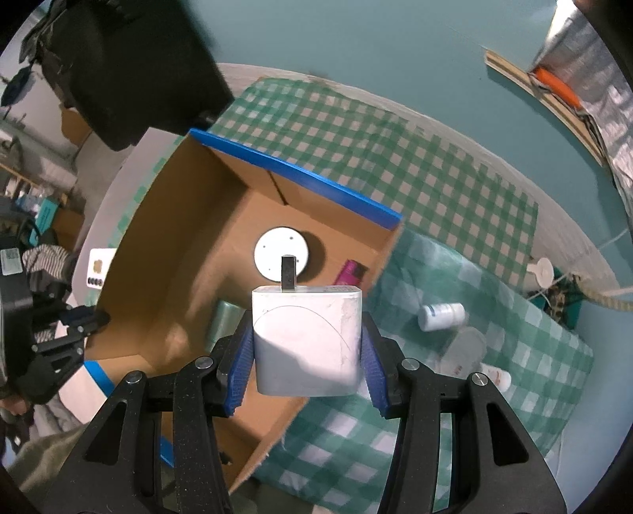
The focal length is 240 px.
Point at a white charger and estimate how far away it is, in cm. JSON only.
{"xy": [306, 329], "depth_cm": 10.7}
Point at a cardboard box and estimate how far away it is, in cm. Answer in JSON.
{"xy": [183, 256], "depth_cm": 29.9}
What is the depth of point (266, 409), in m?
0.247
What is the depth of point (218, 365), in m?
0.077
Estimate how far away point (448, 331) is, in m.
0.238
